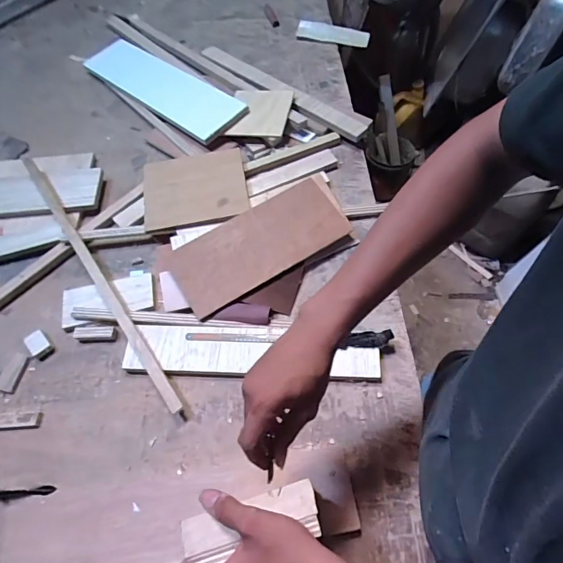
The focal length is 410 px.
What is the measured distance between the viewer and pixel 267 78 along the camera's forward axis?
1009 millimetres

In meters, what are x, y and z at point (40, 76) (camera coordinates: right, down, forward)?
(-0.724, -0.616, 1.221)

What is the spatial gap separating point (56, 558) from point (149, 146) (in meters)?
0.80

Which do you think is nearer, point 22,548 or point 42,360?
point 22,548

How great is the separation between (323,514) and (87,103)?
1.16m

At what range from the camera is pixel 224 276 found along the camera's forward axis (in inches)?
27.39

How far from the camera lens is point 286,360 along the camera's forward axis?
1.298 feet

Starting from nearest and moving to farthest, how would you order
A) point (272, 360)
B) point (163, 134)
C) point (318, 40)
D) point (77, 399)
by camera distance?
point (272, 360)
point (77, 399)
point (163, 134)
point (318, 40)

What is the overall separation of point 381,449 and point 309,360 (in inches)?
10.54

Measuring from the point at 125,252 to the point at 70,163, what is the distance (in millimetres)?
304

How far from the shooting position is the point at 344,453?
1.864 ft

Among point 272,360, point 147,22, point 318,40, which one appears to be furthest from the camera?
point 147,22

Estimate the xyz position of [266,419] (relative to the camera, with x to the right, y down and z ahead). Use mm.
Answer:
(-14, 125, 368)

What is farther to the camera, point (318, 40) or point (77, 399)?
point (318, 40)

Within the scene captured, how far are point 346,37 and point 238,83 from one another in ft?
1.19

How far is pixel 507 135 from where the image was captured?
30.8 centimetres

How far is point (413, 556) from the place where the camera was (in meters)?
0.50

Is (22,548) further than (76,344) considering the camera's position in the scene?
No

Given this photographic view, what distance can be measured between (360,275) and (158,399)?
15.88 inches

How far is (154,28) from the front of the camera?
1.28m

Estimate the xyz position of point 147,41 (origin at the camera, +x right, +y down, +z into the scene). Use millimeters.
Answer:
(-396, -710, 1201)

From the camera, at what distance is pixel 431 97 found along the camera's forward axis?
5.452ft

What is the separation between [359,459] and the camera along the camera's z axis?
565 mm
